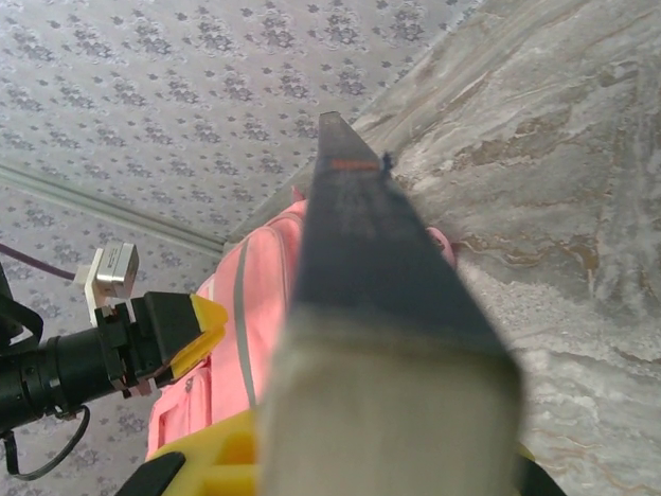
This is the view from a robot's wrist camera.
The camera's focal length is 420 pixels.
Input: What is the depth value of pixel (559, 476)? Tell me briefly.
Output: In camera coordinates, pixel (559, 476) has a depth of 26.4 cm.
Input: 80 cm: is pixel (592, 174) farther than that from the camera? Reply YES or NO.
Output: NO
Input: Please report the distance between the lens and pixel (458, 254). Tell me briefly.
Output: The distance between the lens and pixel (458, 254) is 39.4 cm.
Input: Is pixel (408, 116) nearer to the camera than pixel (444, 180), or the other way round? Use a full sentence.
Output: The nearer to the camera, of pixel (444, 180) and pixel (408, 116), is pixel (444, 180).
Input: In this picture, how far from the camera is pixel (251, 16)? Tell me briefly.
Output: The scene depth at pixel (251, 16) is 53.9 cm.
